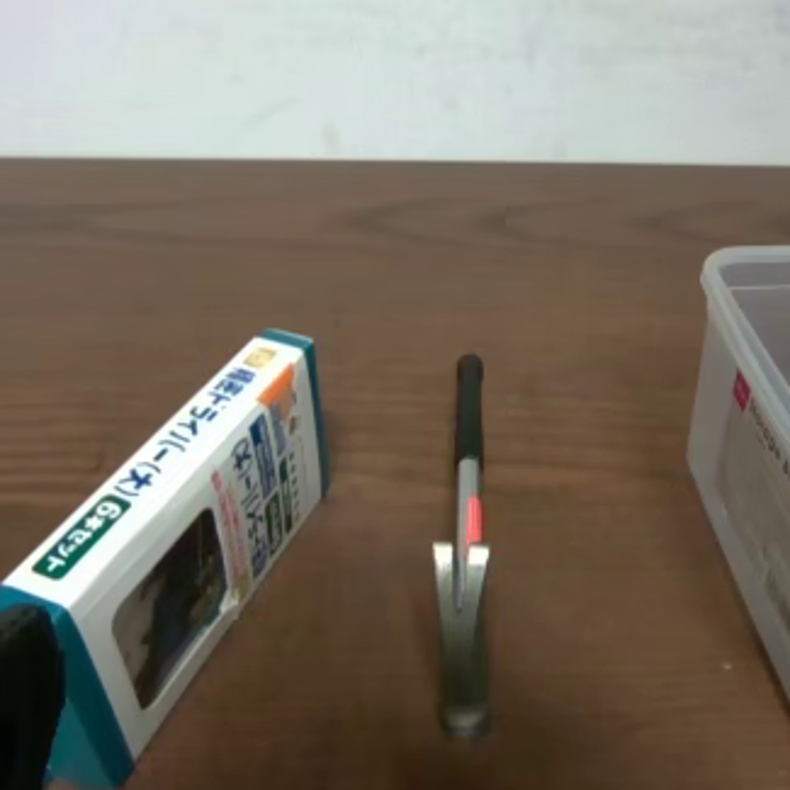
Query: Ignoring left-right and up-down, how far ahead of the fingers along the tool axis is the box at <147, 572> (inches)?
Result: Approximately 3.8 in.
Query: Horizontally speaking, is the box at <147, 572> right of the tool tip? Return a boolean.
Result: false
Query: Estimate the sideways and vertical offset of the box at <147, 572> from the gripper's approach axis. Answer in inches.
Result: Left 3.9 in, down 3.0 in.
